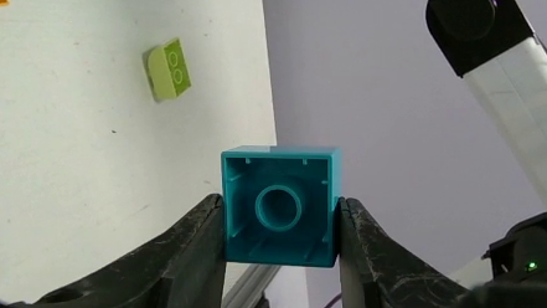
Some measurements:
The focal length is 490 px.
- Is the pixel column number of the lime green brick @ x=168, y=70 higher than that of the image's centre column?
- No.
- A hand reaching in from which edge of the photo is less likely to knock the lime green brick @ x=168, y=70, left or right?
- Right.
